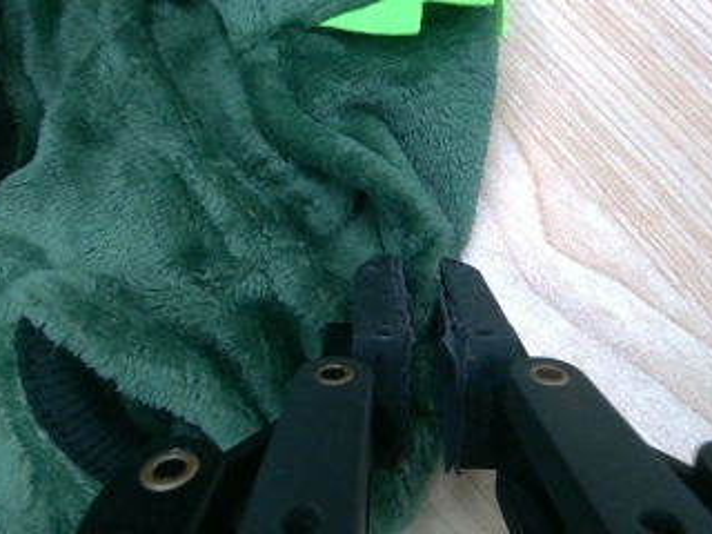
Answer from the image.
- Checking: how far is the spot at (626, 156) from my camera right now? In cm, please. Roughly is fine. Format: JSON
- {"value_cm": 12}
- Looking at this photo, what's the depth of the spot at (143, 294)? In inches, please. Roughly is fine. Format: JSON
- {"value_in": 3}
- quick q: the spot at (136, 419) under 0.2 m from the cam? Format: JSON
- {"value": true}
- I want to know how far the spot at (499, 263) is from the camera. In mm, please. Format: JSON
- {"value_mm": 115}
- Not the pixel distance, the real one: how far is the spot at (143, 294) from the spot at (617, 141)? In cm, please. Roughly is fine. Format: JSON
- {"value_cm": 11}
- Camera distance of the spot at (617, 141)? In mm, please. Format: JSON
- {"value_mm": 118}
